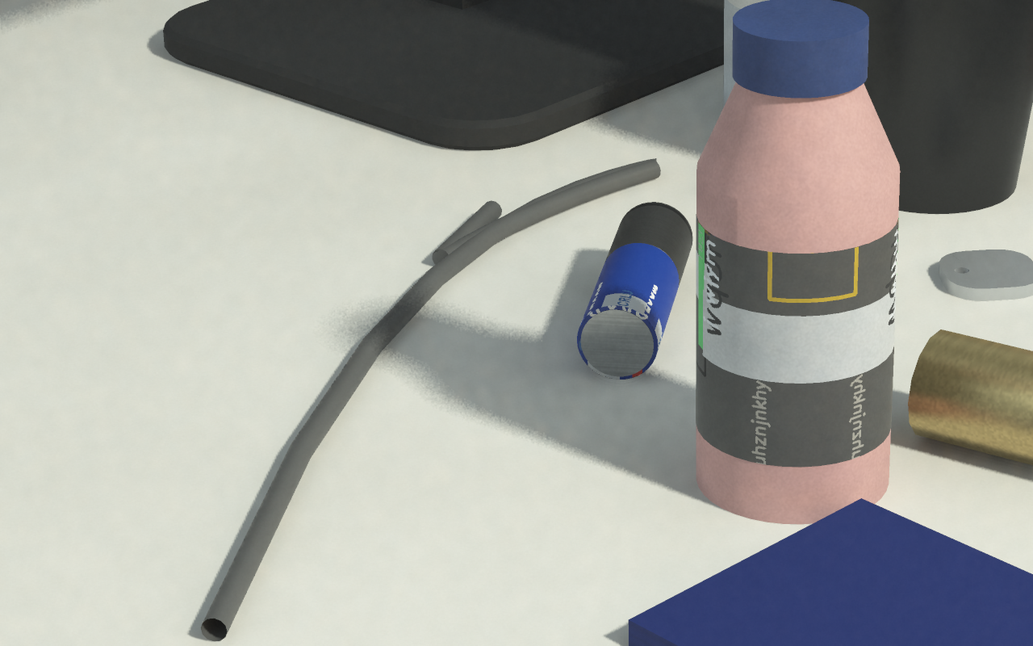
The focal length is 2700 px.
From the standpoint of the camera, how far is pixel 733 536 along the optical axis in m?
0.619

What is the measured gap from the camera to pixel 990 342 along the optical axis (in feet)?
2.124

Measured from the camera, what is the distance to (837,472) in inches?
24.38

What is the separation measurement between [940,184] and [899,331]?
82 mm

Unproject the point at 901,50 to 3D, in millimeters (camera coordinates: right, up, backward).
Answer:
(109, 77, -763)

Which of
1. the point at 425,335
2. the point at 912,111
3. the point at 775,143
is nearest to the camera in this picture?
the point at 775,143

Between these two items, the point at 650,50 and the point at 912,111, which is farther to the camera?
the point at 650,50

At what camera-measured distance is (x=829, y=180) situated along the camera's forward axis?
23.23 inches

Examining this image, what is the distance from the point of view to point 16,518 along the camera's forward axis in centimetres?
63.6

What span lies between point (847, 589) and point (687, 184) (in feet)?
0.826

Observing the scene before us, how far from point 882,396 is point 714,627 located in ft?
0.265

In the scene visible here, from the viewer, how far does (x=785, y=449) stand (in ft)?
2.019

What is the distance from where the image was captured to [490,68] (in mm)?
883

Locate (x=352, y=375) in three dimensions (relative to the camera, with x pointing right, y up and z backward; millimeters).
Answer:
(-42, -13, -688)

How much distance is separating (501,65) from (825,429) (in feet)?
0.993

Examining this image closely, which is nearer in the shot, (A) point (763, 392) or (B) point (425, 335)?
(A) point (763, 392)

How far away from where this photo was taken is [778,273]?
59.7 centimetres

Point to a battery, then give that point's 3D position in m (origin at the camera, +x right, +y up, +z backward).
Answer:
[635,291], at (0.031, 0.008, -0.694)

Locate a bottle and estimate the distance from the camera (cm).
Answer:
(796, 271), 59.6 cm
